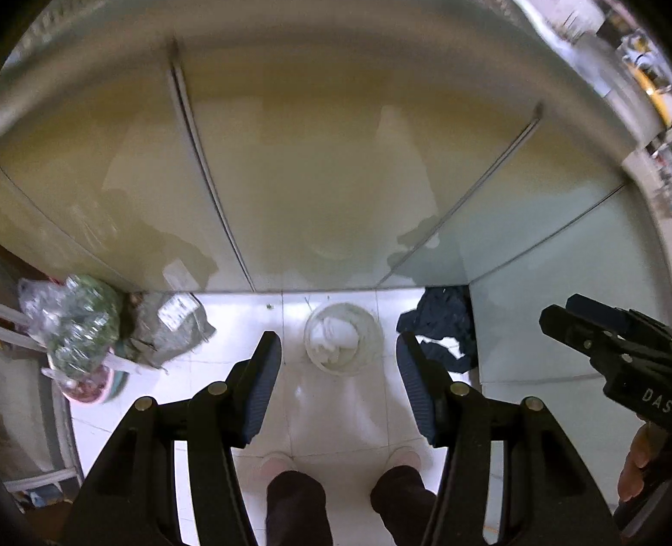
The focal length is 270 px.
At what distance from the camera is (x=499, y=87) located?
14.7 centimetres

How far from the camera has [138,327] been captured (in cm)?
57.1

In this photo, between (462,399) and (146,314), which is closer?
(462,399)

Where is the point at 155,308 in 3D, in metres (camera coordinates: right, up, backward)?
(-0.498, -0.099, -0.601)

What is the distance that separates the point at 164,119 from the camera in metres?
0.16

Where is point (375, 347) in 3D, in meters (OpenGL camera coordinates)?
(0.097, -0.185, -0.632)

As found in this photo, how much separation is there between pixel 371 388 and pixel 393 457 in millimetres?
231

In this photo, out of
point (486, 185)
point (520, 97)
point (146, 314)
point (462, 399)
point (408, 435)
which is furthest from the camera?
point (408, 435)

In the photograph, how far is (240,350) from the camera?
67.2cm

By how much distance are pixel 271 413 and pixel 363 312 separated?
0.37 metres

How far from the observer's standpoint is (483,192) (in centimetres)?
31.1

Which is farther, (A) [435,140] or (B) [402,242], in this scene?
(B) [402,242]

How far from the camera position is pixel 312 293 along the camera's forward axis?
0.76 m

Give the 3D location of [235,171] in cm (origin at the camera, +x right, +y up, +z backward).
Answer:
(-10.5, 10.7, -24.9)

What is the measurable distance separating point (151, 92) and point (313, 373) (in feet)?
2.28

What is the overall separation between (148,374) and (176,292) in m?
0.27

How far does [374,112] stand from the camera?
7.59 inches

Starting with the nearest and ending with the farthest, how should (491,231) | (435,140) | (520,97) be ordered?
1. (520,97)
2. (435,140)
3. (491,231)

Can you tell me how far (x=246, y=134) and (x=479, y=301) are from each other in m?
0.76

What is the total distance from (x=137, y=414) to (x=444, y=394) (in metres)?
0.10

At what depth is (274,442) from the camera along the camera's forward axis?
1.956 ft

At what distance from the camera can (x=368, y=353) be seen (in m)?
0.64

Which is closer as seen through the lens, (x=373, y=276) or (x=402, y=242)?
(x=402, y=242)
